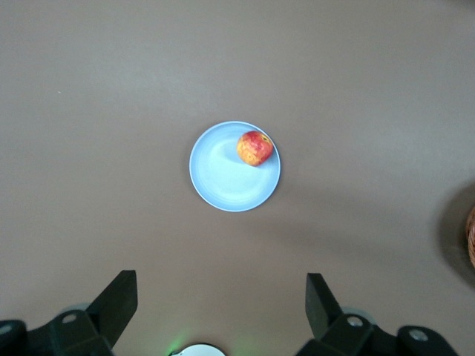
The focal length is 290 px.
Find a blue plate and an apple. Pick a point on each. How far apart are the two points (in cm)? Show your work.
Blue plate: at (222, 177), depth ~ 65.4 cm
Apple: at (254, 147), depth ~ 57.1 cm
Difference across the image ~ 9.0 cm
Depth difference = 65.4 - 57.1 = 8.3 cm
Total distance = sqrt(difference across the image**2 + depth difference**2) = sqrt(9.0**2 + 8.3**2) = 12.2 cm
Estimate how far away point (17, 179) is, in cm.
68.2
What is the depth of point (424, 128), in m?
0.63
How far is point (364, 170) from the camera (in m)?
0.65
